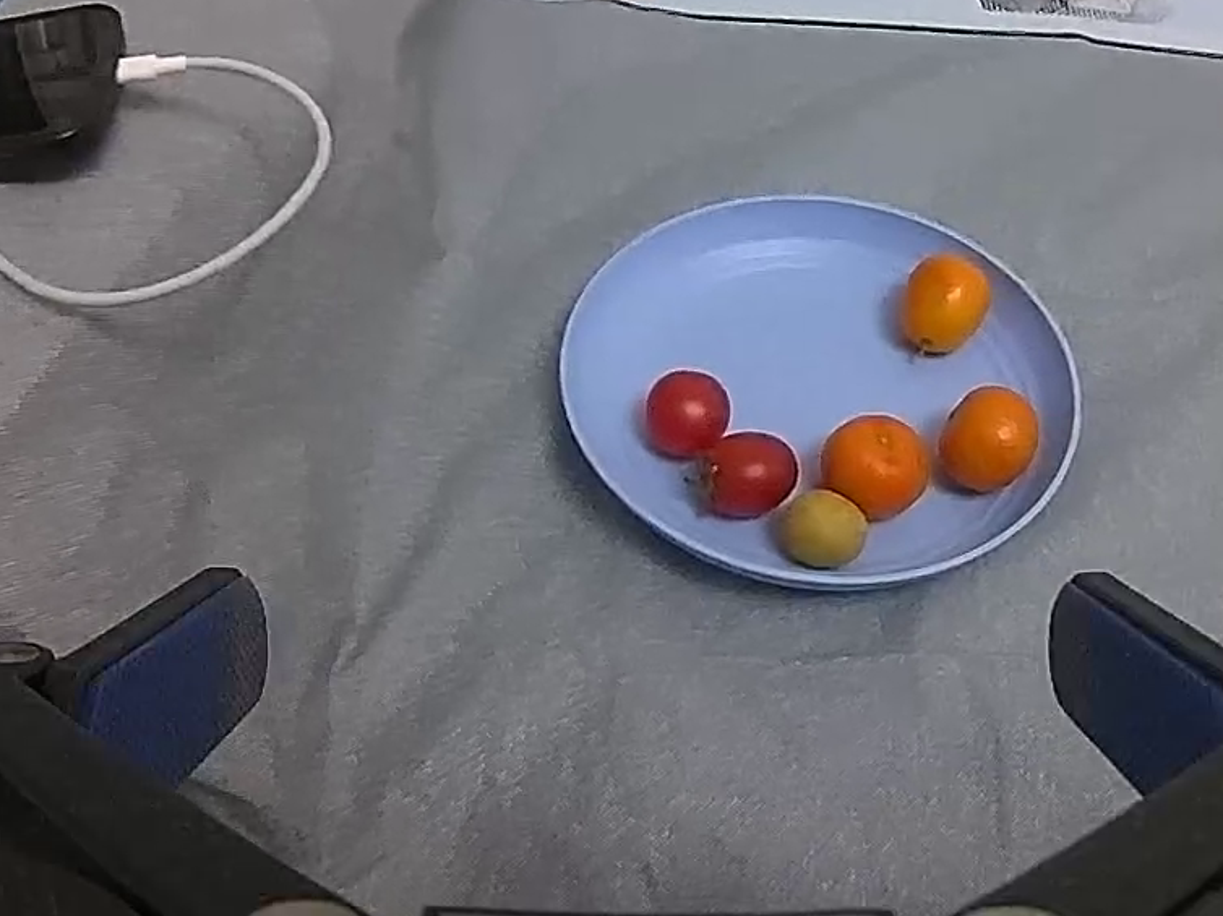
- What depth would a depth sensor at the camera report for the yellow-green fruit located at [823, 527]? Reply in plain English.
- Its depth is about 15.7 inches.
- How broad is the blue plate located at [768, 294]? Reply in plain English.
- 7.7 inches wide.
